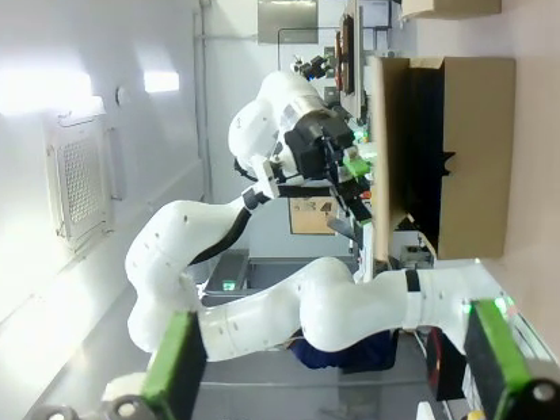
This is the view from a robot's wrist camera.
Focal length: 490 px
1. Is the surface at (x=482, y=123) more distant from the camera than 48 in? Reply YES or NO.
NO
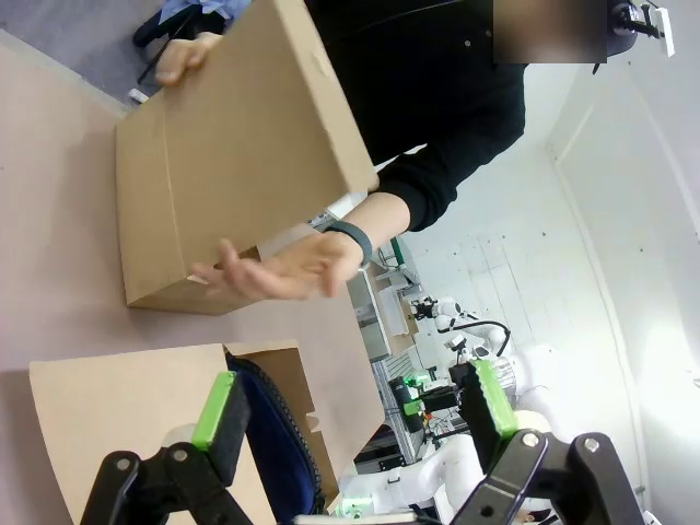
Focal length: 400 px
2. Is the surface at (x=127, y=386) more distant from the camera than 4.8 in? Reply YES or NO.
YES
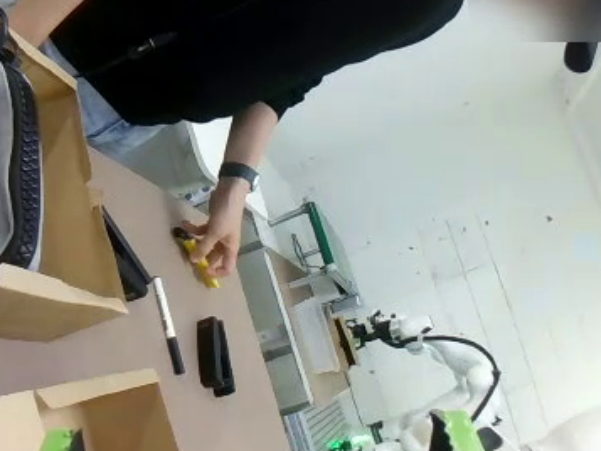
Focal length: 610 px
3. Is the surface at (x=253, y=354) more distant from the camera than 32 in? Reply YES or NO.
YES
